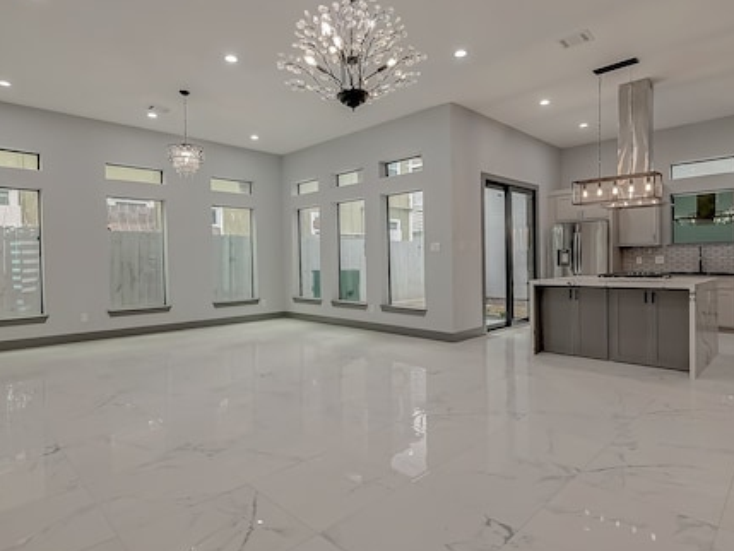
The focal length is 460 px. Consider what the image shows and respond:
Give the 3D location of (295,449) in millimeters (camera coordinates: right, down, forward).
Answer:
(-461, 1114, 2971)

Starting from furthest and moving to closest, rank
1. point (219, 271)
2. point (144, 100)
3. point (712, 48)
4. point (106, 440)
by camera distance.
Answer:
point (219, 271), point (144, 100), point (712, 48), point (106, 440)

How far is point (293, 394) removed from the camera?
4.18 m

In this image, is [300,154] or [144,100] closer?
[144,100]

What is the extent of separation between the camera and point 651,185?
17.0 ft

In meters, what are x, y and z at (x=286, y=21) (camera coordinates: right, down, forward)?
(-0.74, -2.34, 4.17)

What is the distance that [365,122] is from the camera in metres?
7.33

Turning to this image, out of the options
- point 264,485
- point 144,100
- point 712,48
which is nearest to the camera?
point 264,485

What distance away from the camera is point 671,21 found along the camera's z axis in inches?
168

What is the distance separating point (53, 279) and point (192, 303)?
7.03 ft

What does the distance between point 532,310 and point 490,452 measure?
10.5 ft

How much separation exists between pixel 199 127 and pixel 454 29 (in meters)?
4.84

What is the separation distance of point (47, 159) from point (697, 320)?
8.49 meters

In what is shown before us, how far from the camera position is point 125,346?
663cm

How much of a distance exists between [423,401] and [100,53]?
4.86 m

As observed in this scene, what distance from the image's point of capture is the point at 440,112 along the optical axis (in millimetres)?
6543

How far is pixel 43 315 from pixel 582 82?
810 cm

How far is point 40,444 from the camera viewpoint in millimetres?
3135

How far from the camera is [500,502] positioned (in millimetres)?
2273

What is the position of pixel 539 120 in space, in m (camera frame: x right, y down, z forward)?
(2.81, -2.52, 7.39)

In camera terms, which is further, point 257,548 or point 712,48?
point 712,48

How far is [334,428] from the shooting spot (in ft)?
10.9

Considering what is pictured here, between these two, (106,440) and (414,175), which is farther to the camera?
(414,175)
